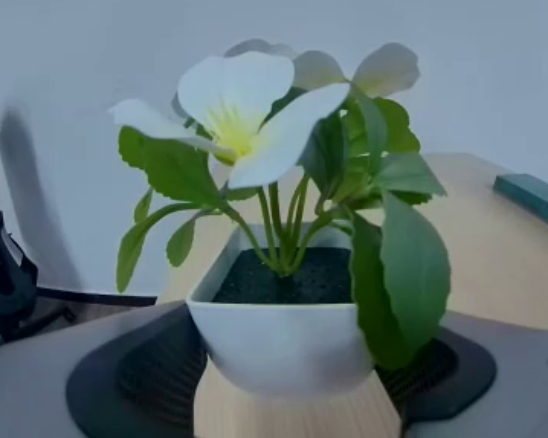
**Check whether point (x=284, y=0) lies at a greater depth than point (x=96, y=197).**
no

**How far does point (x=306, y=25) lie from the point of view of this shot? Answer in m.**
0.544 metres

**What's the camera depth reading for point (x=211, y=12)? Answer in m.**
0.507 metres

**How far is point (x=107, y=153) from where the picture was taken? Answer in m.**
0.689 metres

**Is point (x=99, y=293) nearer than 2.4 metres to the camera or not?**
yes

**I'd like the distance from the camera to point (x=104, y=309). Answer in m.**
1.149 metres

